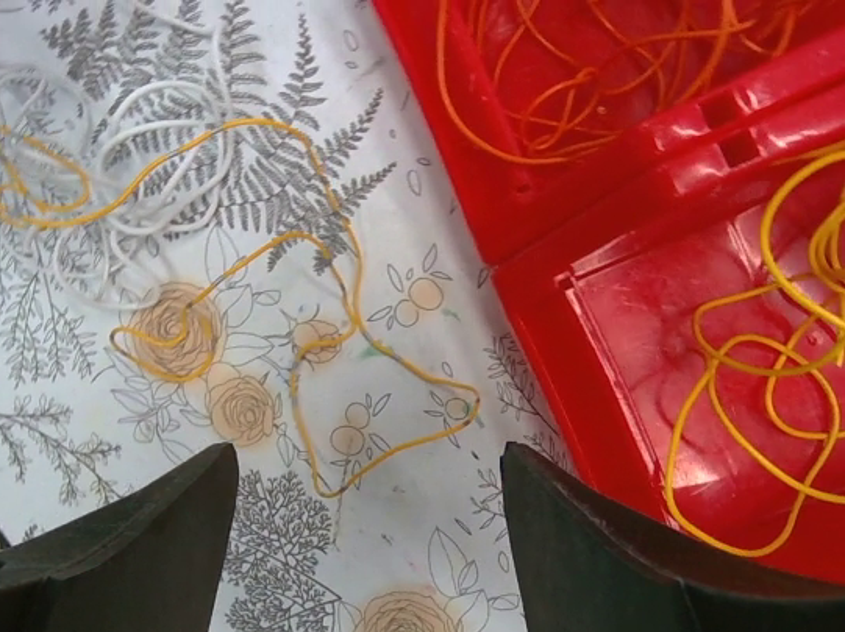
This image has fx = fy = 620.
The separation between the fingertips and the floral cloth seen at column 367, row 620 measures 10 cm.
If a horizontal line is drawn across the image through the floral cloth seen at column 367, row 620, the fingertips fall above it.
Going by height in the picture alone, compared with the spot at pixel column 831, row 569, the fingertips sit higher.
